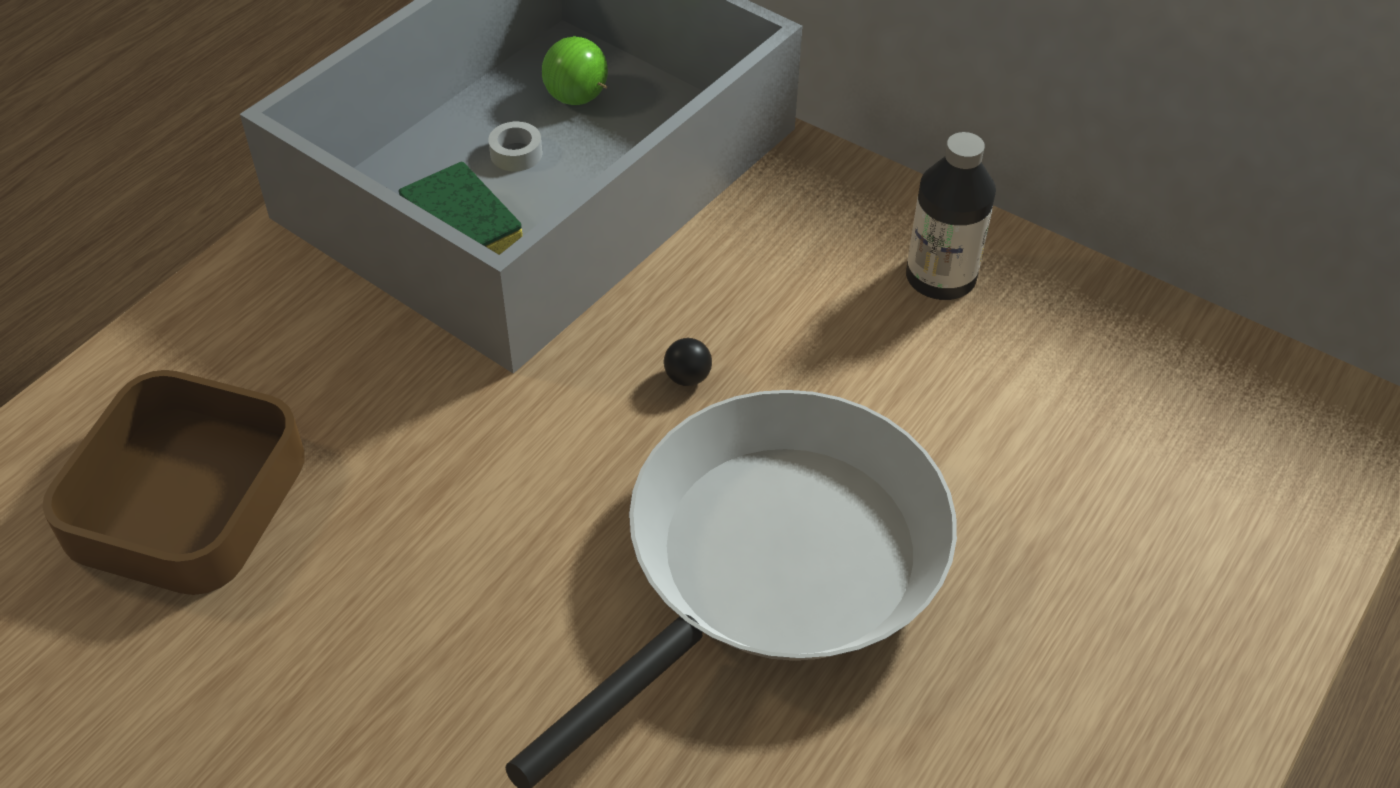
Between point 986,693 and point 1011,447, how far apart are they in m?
0.226

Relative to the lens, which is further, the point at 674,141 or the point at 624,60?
the point at 624,60

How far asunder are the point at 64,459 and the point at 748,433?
54.0 cm

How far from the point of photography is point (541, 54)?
1519 millimetres

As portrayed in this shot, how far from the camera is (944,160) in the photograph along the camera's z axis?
1.229m

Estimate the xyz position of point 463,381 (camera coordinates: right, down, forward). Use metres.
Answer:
(-0.195, -0.010, 1.243)

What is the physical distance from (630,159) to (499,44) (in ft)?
1.069

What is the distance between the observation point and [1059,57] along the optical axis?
1564 mm

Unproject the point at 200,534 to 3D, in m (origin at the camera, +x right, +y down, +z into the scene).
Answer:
(-0.378, 0.106, 1.138)

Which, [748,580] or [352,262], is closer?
[748,580]

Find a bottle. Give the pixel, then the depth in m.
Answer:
[951,221], 1.238 m

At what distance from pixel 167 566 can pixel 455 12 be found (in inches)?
23.89

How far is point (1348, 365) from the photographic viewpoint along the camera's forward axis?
4.148ft

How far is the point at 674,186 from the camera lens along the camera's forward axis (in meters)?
1.315

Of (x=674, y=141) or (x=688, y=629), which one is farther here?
(x=674, y=141)

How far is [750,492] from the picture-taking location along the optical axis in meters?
1.167

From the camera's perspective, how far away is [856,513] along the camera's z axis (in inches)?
45.49

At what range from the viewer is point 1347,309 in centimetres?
155.5
